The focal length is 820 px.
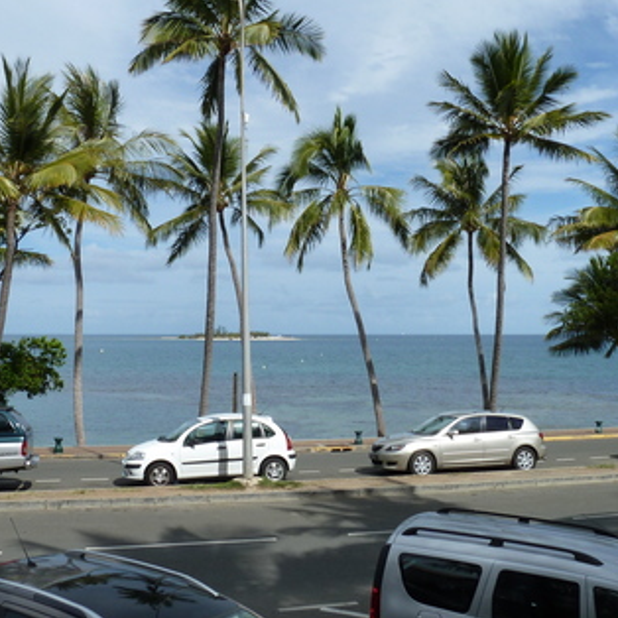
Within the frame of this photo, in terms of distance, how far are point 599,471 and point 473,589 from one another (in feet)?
41.7

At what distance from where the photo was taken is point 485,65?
27.4 m

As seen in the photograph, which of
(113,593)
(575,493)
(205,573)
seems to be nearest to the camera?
(113,593)

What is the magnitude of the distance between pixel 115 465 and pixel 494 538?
17163 mm

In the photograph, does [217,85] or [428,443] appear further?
[217,85]

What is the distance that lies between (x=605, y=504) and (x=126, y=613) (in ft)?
40.6

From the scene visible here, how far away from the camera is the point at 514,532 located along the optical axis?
7099mm

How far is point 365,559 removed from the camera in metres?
11.3

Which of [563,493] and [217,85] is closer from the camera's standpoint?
[563,493]

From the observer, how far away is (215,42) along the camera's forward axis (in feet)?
75.6

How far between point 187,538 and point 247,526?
1.21 metres

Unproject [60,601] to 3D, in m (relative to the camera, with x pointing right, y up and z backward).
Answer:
(-1.55, -1.82, -5.10)

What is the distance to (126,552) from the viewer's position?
11668 mm

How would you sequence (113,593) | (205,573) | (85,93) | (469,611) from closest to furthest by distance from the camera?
(113,593) < (469,611) < (205,573) < (85,93)

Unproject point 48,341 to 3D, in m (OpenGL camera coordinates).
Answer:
(-8.67, -1.08, -27.23)

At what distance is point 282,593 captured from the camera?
9800 mm

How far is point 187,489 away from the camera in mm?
16218

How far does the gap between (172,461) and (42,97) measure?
12.8 meters

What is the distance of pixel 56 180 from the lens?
23.4 m

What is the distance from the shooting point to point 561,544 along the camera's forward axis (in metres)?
6.74

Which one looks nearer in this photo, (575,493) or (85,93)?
(575,493)

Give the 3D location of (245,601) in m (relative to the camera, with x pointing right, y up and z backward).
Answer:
(-0.74, -3.37, -9.46)

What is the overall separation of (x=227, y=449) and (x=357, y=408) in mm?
45311
